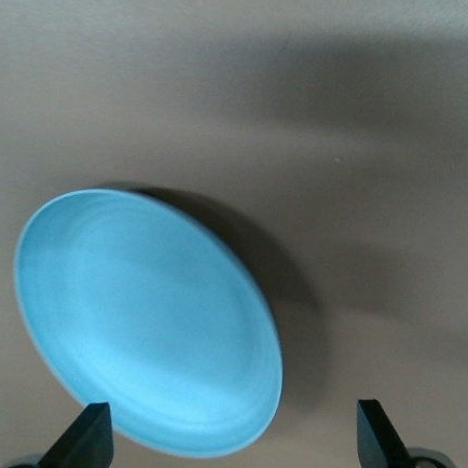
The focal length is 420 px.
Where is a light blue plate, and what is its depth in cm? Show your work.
Location: (147, 317)
Opposite edges: (39, 210), (261, 432)
Span in pixels = sqrt((261 - 39)**2 + (432 - 210)**2) = 314 px
Actual span ~ 20.0 cm
Depth = focal length * actual span / span in pixels = 420 * 20.0 / 314 = 26.8 cm
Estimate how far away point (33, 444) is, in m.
0.440
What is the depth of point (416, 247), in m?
0.210
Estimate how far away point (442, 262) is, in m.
0.208
